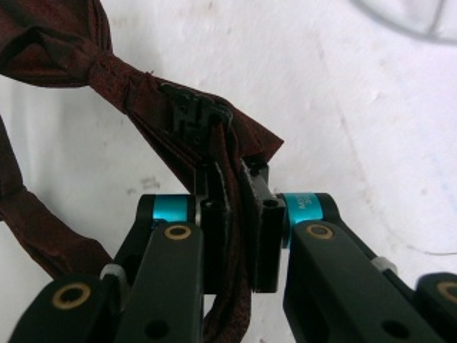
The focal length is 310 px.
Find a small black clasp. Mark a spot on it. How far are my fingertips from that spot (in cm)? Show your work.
Where the fingertips would meet: pixel (221, 189), depth ≈ 11.2 cm
Small black clasp: pixel (200, 113), depth ≈ 8.5 cm
Forward = object depth - fingertip depth = 8.5 - 11.2 = -2.7 cm
Right of the fingertips ≈ -0.8 cm
Down from the fingertips ≈ -2.2 cm
Straight-line distance = √(forward² + right² + down²) = √((-2.7)² + (-0.8)² + (-2.2)²) = 3.6 cm
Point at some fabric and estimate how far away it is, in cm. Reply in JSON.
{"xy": [42, 39], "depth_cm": 9.8}
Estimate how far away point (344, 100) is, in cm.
15.9
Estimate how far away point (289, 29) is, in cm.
17.2
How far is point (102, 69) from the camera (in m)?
0.10
